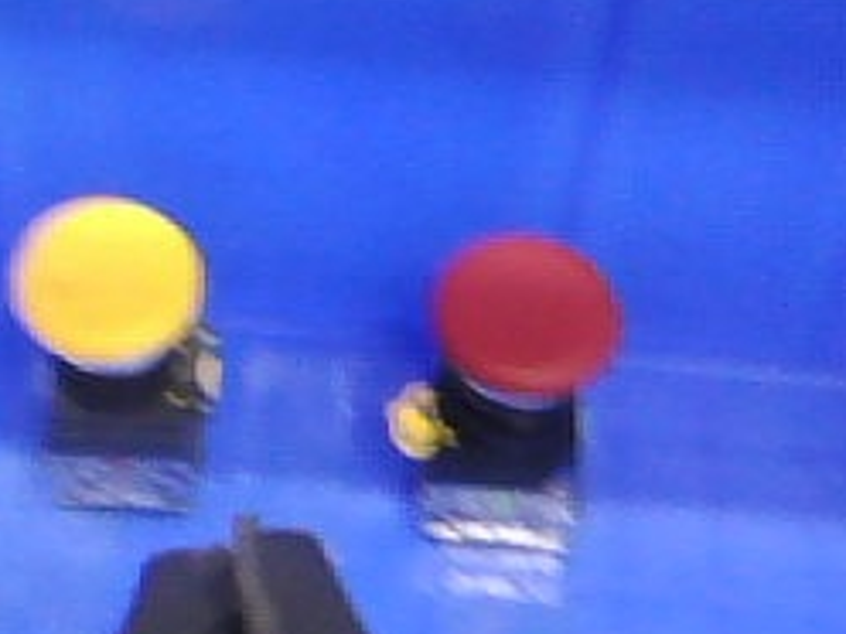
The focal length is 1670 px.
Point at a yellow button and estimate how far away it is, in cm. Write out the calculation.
Pixel: (104, 274)
Endpoints: (11, 286), (202, 286)
Apparent span = 202 - 11 = 191 px
Real span ≈ 3.8 cm
Distance = focal length * real span / apparent span = 1670 * 3.8 / 191 = 33.2 cm
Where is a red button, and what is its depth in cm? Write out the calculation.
Pixel: (530, 315)
Endpoints: (434, 313), (619, 313)
Apparent span = 619 - 434 = 185 px
Real span ≈ 3.6 cm
Distance = focal length * real span / apparent span = 1670 * 3.6 / 185 = 32.5 cm
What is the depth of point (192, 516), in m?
0.381
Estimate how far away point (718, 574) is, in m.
0.368
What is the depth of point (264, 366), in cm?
40.6
